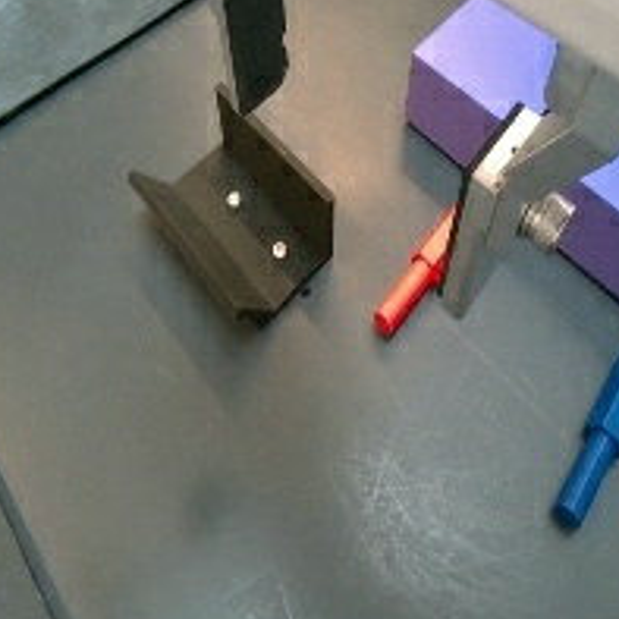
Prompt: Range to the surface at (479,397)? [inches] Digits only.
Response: 12.2

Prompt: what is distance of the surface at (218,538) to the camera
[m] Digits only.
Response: 0.280

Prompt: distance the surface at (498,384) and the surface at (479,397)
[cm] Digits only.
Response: 1.5

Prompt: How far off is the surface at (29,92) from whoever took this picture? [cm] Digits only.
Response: 41.7

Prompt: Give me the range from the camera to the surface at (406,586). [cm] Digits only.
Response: 26.9

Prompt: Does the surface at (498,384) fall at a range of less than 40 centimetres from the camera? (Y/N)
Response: Y.

